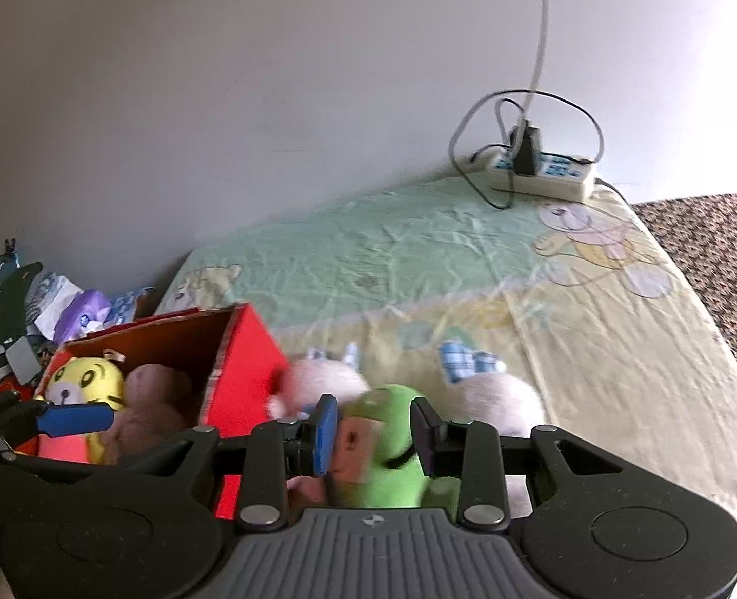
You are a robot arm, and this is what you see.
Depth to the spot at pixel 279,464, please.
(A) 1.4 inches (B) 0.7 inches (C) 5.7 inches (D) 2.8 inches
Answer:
(D) 2.8 inches
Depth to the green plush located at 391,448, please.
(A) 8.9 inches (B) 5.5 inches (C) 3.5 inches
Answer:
(A) 8.9 inches
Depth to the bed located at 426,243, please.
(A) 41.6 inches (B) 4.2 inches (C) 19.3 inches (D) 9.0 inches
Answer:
(C) 19.3 inches
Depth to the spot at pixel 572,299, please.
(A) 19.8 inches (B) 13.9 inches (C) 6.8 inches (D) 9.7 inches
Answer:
(B) 13.9 inches
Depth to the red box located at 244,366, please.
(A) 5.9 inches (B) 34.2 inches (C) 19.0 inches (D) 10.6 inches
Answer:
(D) 10.6 inches
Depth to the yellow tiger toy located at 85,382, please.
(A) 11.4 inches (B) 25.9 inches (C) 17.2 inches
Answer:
(A) 11.4 inches
